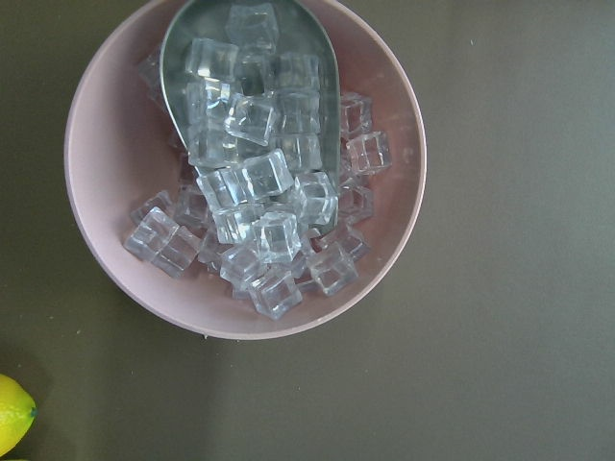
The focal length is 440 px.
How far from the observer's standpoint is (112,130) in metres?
0.271

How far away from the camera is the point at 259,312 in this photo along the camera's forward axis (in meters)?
0.277

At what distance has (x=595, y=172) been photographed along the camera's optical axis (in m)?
0.347

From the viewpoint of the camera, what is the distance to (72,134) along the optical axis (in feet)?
0.799

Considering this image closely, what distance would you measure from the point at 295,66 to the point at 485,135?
173 mm

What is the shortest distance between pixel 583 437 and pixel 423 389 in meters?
0.138

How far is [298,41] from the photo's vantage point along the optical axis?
24.7 centimetres

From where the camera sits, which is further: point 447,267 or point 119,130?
point 447,267

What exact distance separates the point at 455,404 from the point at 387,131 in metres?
0.225

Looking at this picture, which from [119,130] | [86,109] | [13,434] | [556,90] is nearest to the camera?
[86,109]

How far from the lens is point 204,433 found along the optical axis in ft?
1.154

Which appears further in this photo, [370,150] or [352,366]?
[352,366]

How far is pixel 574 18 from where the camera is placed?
0.341m

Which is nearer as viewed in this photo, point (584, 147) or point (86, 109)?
point (86, 109)

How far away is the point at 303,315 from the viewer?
26.4 centimetres

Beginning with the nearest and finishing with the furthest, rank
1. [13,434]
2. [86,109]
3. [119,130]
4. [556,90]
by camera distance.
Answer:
[86,109], [119,130], [13,434], [556,90]

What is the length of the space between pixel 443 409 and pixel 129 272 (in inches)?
10.29

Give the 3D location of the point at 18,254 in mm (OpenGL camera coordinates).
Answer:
(-224, -19, -342)

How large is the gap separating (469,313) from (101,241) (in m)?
0.271

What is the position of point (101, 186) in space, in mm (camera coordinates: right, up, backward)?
(-125, 25, -267)

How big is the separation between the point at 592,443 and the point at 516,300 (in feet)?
0.443

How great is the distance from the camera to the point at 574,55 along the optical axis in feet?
1.123

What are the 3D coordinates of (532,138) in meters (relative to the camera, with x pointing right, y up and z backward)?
(0.174, 0.070, -0.345)
